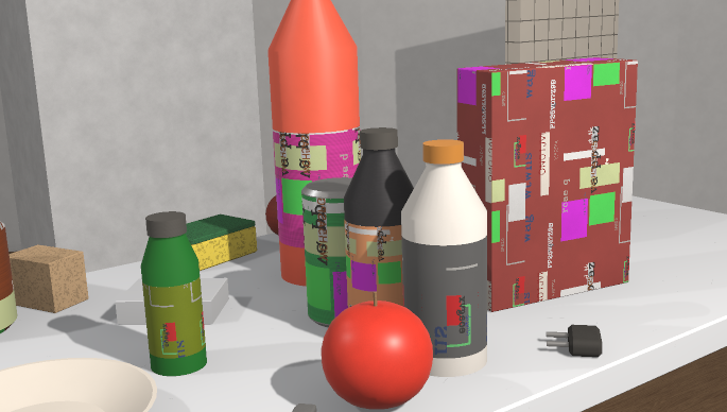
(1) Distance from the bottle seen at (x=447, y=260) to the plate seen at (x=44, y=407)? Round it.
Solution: 0.31 m
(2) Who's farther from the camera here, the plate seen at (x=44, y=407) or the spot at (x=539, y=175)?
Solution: The spot at (x=539, y=175)
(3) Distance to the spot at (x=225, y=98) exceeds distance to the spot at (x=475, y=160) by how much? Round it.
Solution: 1.60 m
